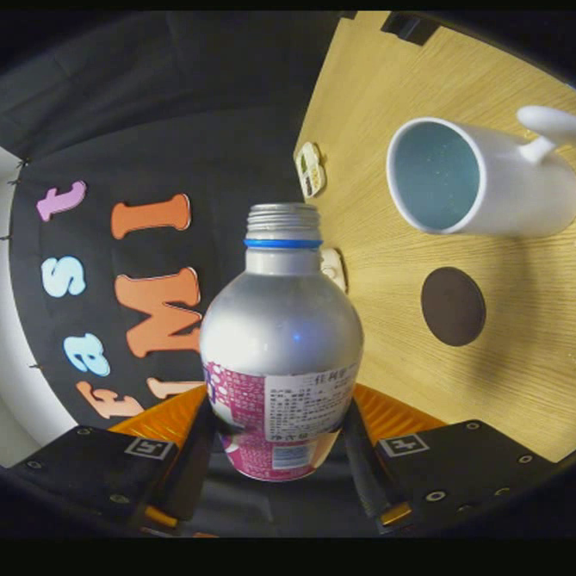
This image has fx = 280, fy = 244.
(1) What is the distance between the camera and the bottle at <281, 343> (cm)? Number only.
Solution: 8.3
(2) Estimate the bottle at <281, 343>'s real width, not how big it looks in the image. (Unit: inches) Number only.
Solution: 2.2
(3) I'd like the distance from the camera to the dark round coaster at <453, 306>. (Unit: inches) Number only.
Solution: 7.8
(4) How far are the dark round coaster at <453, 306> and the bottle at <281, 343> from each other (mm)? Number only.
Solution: 188
